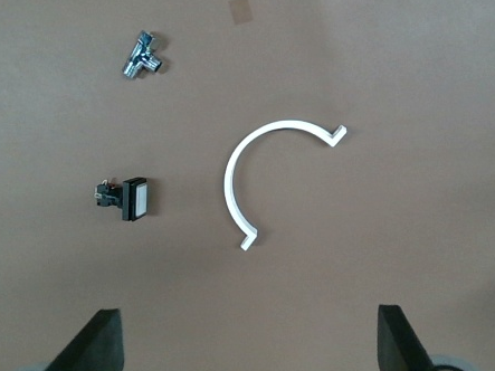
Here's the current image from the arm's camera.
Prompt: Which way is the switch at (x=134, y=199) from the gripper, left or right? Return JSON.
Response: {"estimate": "left"}

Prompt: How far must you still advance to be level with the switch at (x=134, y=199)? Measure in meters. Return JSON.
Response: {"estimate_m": 0.365}

